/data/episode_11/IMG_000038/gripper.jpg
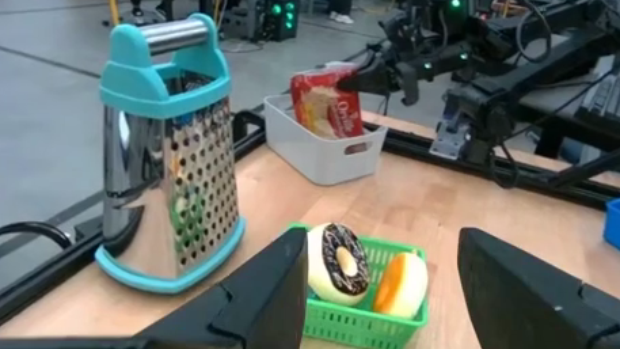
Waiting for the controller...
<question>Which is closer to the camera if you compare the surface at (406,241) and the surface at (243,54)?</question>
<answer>the surface at (406,241)</answer>
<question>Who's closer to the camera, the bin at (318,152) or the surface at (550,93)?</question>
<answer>the bin at (318,152)</answer>
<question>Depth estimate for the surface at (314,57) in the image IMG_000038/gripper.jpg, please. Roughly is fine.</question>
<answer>4446 mm</answer>
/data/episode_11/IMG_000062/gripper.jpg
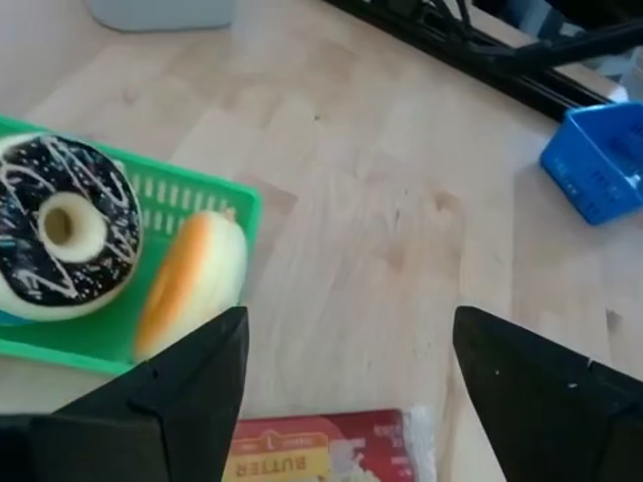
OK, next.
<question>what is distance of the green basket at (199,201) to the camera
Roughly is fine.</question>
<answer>244 mm</answer>
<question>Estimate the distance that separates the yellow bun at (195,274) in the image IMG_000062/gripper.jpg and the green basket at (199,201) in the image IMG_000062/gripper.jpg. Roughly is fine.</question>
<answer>75 mm</answer>
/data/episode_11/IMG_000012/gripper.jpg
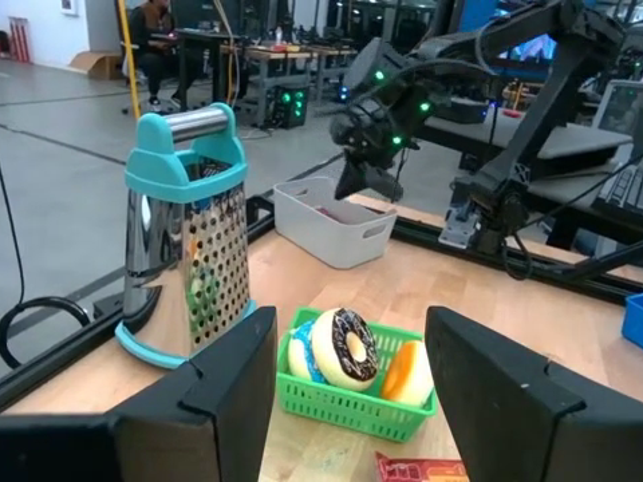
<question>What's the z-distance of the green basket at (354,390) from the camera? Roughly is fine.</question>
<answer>400 mm</answer>
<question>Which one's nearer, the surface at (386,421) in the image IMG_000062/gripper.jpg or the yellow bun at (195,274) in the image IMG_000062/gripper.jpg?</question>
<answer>the yellow bun at (195,274) in the image IMG_000062/gripper.jpg</answer>
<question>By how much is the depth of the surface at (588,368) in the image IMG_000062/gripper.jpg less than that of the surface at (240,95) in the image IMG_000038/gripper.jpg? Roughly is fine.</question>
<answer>3221 mm</answer>
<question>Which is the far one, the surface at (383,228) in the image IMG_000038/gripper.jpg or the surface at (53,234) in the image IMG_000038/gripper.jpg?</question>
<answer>the surface at (53,234) in the image IMG_000038/gripper.jpg</answer>
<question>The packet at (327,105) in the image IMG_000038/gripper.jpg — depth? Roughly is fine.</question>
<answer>670 mm</answer>
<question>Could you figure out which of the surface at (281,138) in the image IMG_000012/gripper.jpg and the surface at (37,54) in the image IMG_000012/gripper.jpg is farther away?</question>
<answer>the surface at (37,54) in the image IMG_000012/gripper.jpg</answer>
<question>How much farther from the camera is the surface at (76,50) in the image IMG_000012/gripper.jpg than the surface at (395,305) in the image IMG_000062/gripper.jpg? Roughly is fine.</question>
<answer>5523 mm</answer>
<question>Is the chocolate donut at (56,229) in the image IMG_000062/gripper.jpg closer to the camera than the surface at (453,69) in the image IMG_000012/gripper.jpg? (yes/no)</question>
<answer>yes</answer>
